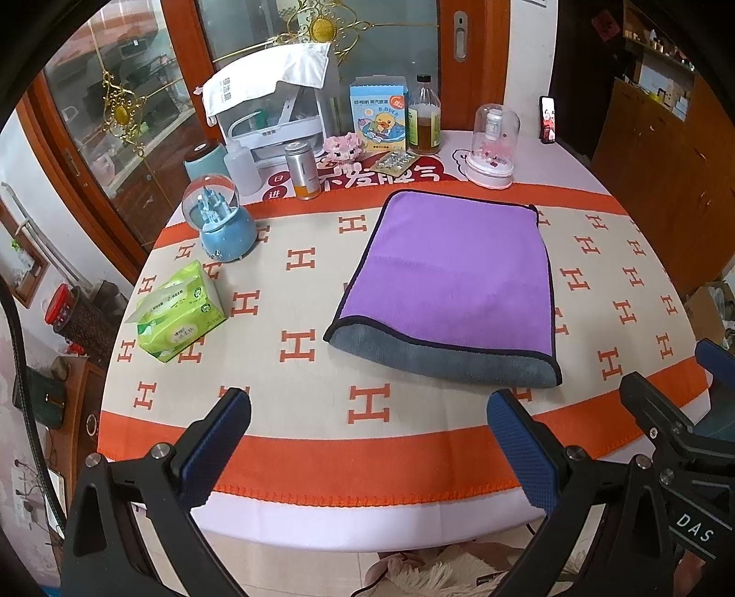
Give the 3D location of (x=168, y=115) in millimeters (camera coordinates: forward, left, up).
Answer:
(979, 1083, 1077)

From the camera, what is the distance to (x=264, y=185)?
57.5cm

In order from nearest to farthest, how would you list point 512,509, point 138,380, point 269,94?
point 512,509
point 138,380
point 269,94

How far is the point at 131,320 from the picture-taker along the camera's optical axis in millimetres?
297

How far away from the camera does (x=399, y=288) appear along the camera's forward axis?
1.245 ft

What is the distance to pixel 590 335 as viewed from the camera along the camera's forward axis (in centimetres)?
31.3

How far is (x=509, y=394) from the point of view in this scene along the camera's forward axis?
10.0 centimetres

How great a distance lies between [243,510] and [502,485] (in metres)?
0.29

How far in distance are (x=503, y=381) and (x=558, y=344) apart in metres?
0.11

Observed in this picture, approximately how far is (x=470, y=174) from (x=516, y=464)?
56.1 centimetres

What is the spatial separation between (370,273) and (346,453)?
0.780 ft

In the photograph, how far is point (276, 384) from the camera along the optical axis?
32.6 centimetres

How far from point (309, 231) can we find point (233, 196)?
5.70 inches

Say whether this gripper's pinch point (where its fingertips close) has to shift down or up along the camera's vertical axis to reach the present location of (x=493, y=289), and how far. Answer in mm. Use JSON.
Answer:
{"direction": "up", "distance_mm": 65}

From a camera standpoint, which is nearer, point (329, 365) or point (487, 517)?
point (487, 517)

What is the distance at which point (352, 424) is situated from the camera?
0.29 meters

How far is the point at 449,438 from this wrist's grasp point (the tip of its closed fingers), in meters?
0.20

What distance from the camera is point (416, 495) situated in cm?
24.6

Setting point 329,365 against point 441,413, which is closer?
point 441,413

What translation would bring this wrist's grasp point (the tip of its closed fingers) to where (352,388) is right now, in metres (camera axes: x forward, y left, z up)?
(0.186, 0.015, -0.054)

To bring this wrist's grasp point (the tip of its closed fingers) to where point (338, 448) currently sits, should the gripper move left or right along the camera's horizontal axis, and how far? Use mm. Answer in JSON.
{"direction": "left", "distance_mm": 29}

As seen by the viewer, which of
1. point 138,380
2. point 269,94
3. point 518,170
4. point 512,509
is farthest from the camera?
point 518,170

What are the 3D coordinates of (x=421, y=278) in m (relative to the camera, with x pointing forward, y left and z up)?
(0.384, -0.077, 0.044)

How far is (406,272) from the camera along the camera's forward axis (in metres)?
0.39

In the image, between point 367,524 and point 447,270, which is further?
point 447,270

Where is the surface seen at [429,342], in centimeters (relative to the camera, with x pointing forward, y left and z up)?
(33.2, -7.6, -3.8)

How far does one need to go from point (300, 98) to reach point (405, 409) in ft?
2.06
